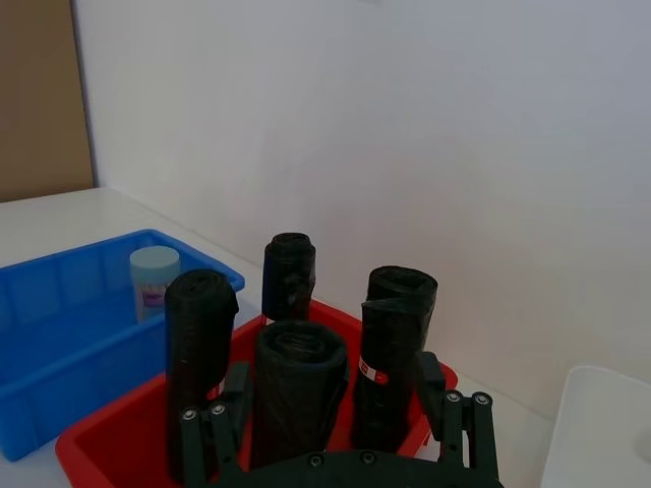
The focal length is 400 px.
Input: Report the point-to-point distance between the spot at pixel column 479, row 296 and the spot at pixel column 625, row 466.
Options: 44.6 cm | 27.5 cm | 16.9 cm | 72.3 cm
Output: 16.9 cm
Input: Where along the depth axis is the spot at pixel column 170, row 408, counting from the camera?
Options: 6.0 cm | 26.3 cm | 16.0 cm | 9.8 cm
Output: 26.3 cm
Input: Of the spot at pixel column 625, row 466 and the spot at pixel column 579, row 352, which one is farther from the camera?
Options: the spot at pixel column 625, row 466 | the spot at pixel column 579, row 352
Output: the spot at pixel column 579, row 352
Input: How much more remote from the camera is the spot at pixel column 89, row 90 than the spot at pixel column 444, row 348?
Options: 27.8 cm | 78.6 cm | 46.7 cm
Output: 27.8 cm
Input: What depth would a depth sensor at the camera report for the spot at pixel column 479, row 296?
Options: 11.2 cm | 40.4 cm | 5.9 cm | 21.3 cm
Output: 40.4 cm
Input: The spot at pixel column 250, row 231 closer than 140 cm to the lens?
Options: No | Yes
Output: Yes
